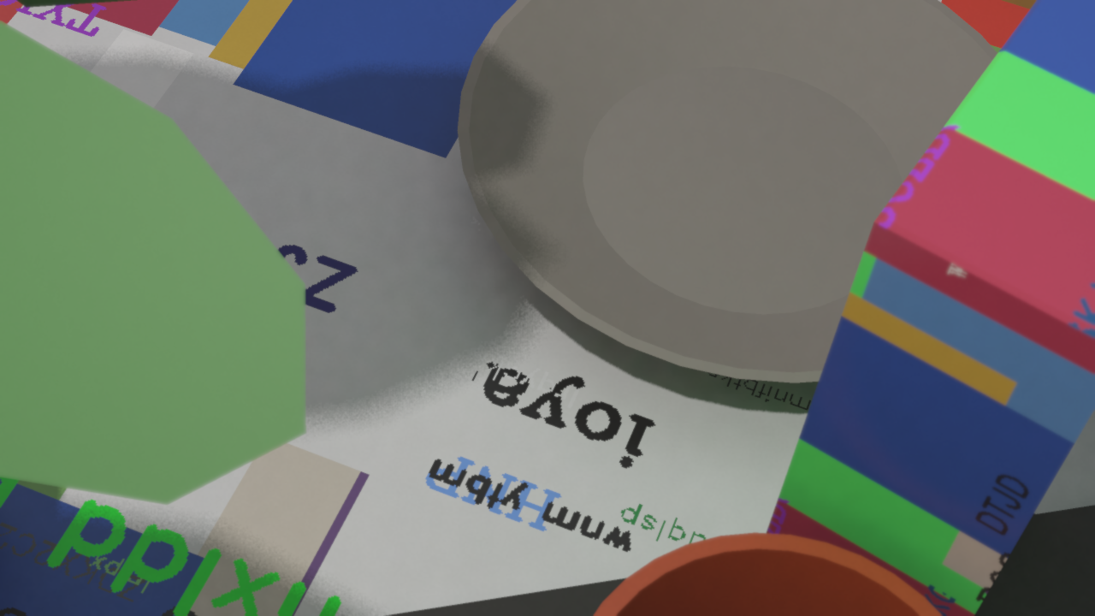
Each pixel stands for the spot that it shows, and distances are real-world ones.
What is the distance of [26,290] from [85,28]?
316 millimetres

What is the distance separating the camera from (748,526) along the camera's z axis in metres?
0.417

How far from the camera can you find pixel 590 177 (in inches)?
18.64

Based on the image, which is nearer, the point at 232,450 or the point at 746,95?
the point at 232,450

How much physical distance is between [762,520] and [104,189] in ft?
0.810

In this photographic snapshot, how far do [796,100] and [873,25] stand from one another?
32mm

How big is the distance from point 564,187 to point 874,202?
0.277ft

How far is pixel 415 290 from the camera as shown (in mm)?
452

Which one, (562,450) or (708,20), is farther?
(708,20)

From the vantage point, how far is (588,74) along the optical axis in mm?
489

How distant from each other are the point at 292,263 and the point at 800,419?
13.5 centimetres

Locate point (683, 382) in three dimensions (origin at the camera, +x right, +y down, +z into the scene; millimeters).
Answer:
(34, 19, 440)

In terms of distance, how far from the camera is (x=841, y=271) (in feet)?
1.510

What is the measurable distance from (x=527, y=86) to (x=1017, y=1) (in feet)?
1.630

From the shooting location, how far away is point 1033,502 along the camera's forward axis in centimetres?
26.5

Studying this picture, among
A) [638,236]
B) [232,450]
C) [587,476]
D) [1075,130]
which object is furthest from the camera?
[638,236]

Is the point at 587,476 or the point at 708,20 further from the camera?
the point at 708,20

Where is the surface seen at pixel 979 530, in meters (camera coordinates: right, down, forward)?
(0.068, 0.035, 0.277)

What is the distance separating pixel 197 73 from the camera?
49.1cm

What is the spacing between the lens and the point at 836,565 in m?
0.287

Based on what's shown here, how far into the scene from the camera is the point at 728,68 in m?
0.502

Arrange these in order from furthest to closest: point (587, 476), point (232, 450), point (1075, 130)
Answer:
point (587, 476)
point (1075, 130)
point (232, 450)

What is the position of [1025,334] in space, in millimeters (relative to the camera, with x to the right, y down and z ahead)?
(66, 4, 242)
